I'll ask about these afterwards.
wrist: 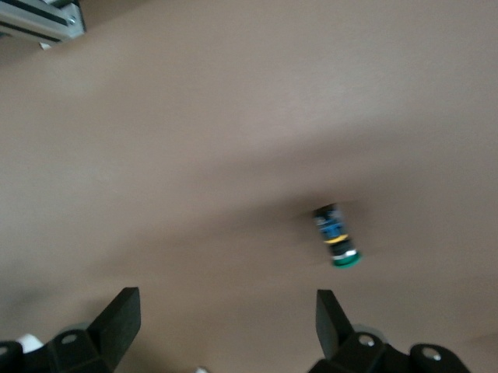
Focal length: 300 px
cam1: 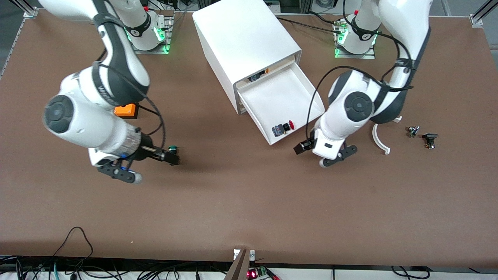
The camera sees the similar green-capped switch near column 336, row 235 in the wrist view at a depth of 14.8 inches.
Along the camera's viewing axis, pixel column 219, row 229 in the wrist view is 17.7 inches out.
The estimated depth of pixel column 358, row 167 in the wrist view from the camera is 15.2 inches.
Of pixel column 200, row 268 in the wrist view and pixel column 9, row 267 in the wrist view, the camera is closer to pixel column 200, row 268 in the wrist view.
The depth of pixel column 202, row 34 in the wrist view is 15.6 inches.
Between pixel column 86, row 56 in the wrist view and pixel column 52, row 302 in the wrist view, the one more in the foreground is pixel column 86, row 56 in the wrist view.
